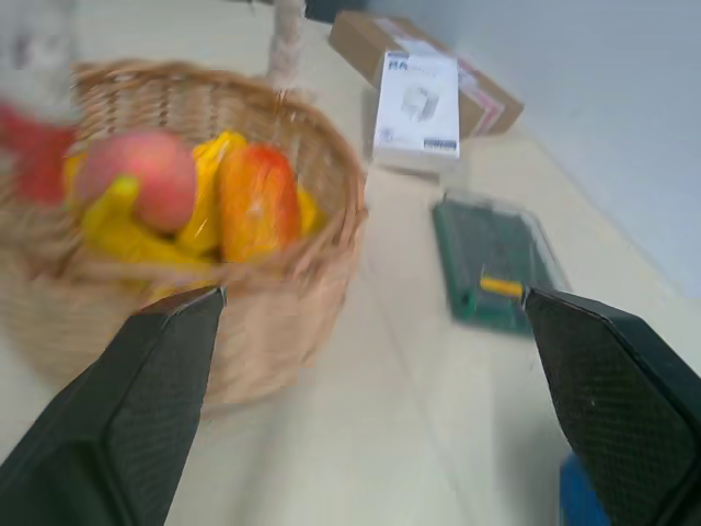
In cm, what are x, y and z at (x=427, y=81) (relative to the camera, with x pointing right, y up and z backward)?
(9.8, 21.1, -50.5)

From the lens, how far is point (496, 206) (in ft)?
1.51

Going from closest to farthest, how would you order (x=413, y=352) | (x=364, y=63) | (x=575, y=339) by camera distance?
(x=575, y=339) → (x=413, y=352) → (x=364, y=63)

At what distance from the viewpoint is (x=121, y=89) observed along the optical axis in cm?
25.8

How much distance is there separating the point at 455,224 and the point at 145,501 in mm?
376

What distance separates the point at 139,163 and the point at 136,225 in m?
0.03

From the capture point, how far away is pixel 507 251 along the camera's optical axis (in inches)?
15.50

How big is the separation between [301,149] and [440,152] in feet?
0.63

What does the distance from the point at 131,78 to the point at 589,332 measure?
280mm

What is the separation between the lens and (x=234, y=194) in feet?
0.76

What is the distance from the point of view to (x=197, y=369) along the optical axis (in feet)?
0.28

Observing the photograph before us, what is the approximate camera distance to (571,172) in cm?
61.6

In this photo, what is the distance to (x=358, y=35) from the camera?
615 mm

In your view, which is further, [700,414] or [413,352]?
[413,352]

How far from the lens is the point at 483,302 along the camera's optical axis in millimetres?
333

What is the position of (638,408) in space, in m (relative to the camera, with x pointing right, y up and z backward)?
(0.044, -0.022, -0.064)

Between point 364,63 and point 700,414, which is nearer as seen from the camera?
point 700,414

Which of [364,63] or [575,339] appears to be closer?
[575,339]

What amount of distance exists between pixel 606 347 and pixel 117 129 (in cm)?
28.6

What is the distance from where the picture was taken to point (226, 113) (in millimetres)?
300

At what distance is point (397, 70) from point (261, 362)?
0.43 meters

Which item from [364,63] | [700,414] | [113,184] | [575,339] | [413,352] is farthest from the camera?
[364,63]

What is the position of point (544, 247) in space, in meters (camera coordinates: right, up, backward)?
(0.199, 0.015, -0.427)
